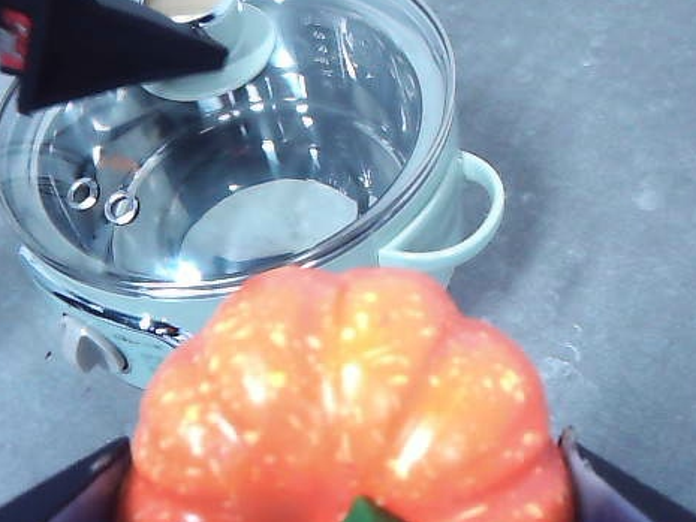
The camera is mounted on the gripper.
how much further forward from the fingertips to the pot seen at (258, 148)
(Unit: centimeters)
Only counting the approach direction, the pot seen at (258, 148) is forward of the fingertip plane by 37.5 centimeters.
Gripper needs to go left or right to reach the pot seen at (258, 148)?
The lateral correction needed for the pot seen at (258, 148) is to the left.
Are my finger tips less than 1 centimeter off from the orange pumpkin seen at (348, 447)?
No
